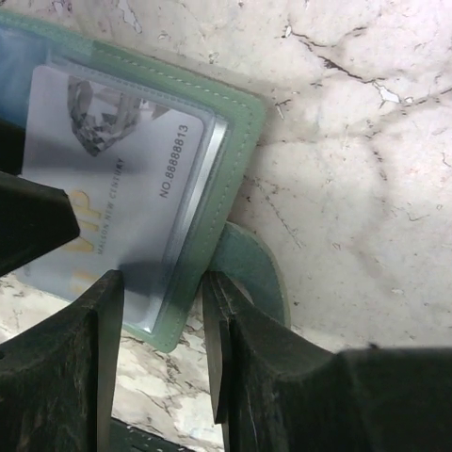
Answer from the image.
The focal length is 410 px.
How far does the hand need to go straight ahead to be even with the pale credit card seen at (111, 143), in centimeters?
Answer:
approximately 2.1 cm
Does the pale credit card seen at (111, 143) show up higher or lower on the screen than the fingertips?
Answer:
higher
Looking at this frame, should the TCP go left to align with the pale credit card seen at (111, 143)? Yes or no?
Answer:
yes
